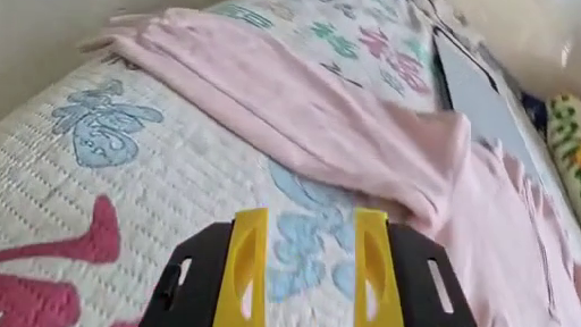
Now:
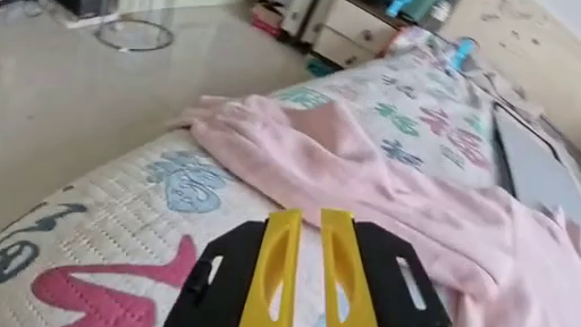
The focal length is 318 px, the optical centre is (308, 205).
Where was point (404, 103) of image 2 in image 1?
[342, 23]
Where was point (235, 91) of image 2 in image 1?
[157, 5]
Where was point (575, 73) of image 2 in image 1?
[520, 5]
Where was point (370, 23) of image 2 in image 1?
out of view
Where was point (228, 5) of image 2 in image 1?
out of view
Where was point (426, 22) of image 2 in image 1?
out of view
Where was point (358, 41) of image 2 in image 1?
out of view
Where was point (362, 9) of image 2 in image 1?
out of view
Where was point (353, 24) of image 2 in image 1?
out of view
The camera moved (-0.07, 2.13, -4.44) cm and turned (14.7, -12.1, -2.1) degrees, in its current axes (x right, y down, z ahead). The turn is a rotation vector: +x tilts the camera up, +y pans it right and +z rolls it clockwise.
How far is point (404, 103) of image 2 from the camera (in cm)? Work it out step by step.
Same point in image 1: (342, 23)
Lens distortion: too large to triangulate
Depth by eye ≈ 105.0 cm
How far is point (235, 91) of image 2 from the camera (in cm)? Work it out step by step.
Same point in image 1: (157, 5)
Lens distortion: too large to triangulate
Depth by eye ≈ 200.0 cm
